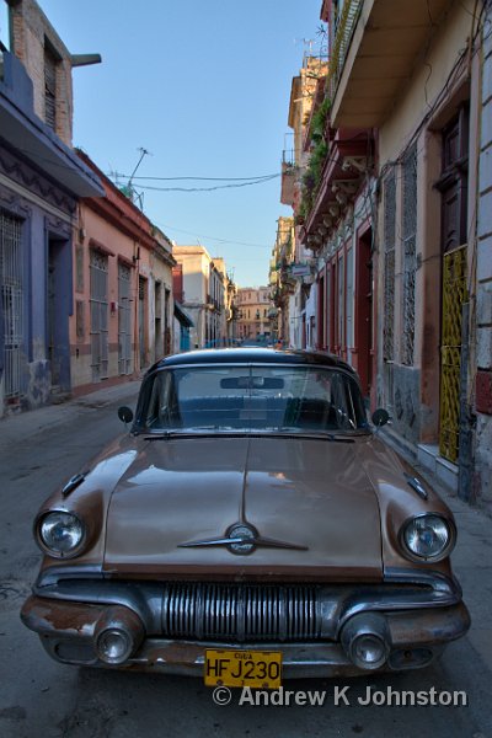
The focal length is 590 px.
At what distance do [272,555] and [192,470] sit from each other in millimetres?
633

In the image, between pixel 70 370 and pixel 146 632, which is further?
pixel 70 370

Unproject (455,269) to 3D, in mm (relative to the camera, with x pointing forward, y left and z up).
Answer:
(6207, -2198, 1038)

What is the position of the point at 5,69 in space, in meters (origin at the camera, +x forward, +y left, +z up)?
(10.52, 4.27, 5.32)

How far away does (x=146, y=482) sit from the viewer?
2.65m

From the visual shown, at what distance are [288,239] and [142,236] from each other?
1533 cm

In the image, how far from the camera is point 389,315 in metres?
9.48

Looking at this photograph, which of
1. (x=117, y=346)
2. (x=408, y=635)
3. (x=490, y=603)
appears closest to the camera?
(x=408, y=635)

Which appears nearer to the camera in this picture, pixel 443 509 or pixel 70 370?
pixel 443 509

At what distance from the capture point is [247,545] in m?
2.29

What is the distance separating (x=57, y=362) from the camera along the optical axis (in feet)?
47.1

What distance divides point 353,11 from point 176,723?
29.7 feet

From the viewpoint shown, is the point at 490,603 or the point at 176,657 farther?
the point at 490,603

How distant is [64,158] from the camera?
1202 centimetres

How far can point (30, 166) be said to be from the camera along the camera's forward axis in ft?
38.7

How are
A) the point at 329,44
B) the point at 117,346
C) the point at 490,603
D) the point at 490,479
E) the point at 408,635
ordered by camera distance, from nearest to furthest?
the point at 408,635 → the point at 490,603 → the point at 490,479 → the point at 329,44 → the point at 117,346

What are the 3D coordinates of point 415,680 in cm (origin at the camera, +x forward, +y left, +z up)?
(270, -77, -142)

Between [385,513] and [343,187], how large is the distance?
11234mm

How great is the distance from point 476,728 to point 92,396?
13.9m

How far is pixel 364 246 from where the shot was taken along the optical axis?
1235cm

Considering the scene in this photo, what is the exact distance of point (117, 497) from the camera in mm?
2543

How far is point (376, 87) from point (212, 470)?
7497mm

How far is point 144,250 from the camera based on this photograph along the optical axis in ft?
77.9
